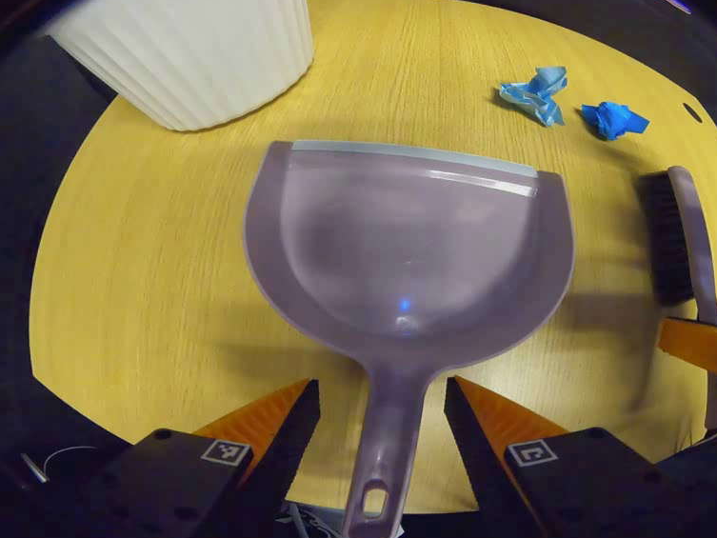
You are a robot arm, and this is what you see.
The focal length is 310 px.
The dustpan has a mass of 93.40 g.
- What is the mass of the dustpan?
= The dustpan has a mass of 93.40 g.
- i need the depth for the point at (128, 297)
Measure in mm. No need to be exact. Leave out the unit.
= 192
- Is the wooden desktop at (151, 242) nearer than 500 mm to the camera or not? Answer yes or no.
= yes
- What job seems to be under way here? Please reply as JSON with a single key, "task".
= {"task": "sweeping up crumpled blue scraps with a brush and dustpan"}
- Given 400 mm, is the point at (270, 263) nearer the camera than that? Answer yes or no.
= yes
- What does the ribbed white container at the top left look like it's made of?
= Probably plastic
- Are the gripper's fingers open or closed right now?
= Open
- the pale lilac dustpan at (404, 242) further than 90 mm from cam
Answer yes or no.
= yes
